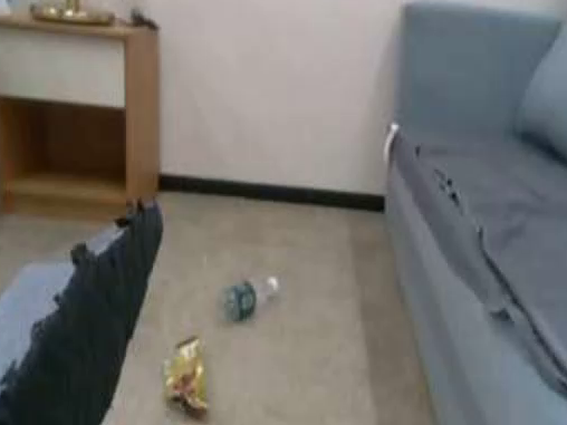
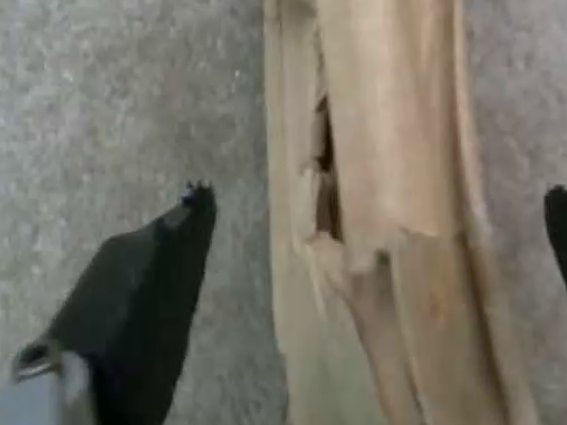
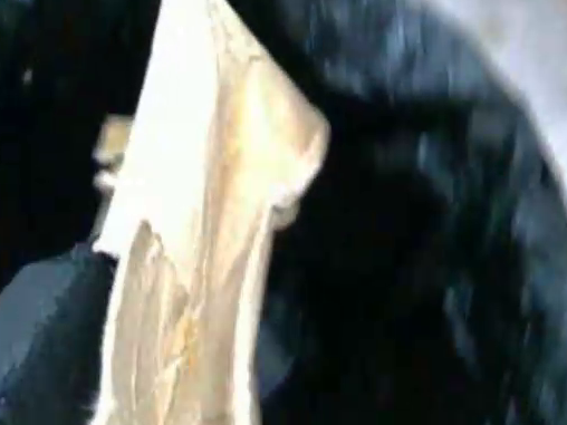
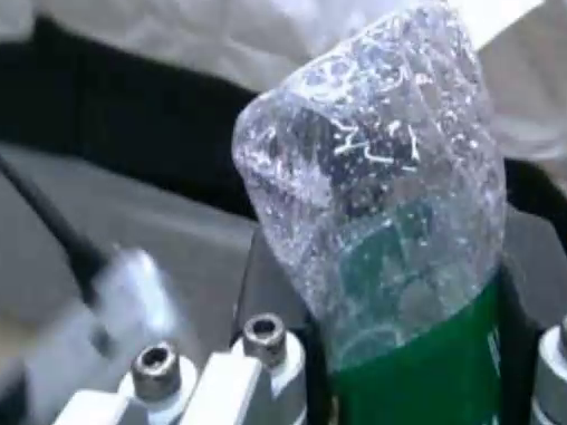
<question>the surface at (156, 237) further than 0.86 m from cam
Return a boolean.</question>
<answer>false</answer>
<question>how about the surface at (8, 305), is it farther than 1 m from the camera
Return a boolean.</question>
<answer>false</answer>
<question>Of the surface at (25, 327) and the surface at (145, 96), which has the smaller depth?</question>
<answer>the surface at (145, 96)</answer>
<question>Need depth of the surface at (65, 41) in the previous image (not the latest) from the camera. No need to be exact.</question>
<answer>0.2 m</answer>
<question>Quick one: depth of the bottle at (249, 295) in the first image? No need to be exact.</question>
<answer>1.3 m</answer>
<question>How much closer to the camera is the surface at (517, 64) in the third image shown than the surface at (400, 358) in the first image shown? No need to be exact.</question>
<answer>0.4 m</answer>
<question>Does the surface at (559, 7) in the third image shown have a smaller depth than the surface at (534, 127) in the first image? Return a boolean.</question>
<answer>true</answer>
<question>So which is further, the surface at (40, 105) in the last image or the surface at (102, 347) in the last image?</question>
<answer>the surface at (40, 105) in the last image</answer>
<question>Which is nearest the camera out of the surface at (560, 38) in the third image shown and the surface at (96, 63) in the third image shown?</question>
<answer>the surface at (96, 63) in the third image shown</answer>
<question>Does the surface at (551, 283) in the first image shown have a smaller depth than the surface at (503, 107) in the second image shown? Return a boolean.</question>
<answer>false</answer>
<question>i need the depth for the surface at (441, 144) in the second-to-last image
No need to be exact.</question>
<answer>0.2 m</answer>
